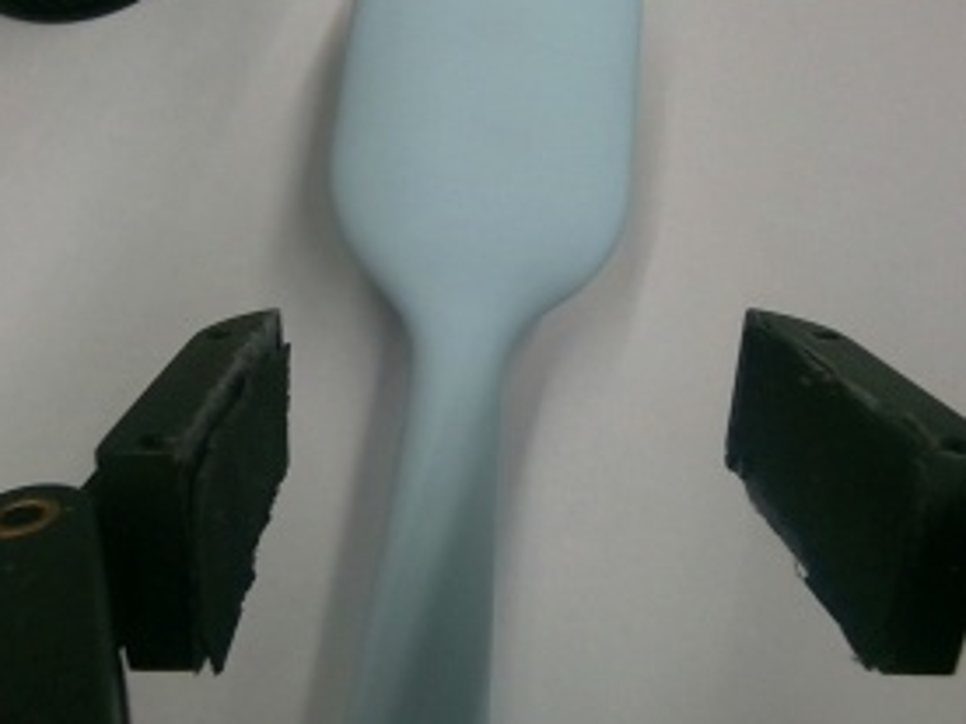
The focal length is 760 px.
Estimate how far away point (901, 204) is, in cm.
21.3
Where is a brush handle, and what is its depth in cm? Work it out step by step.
Pixel: (425, 655)
Opposite edges: (390, 531), (491, 540)
Size in pixels = √((491 - 390)² + (540 - 531)²) = 101 px
True size ≈ 2.1 cm
Depth = focal length · true size / size in pixels = 760 · 2.1 / 101 = 15.8 cm
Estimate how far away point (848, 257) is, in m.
0.207
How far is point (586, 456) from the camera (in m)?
0.188
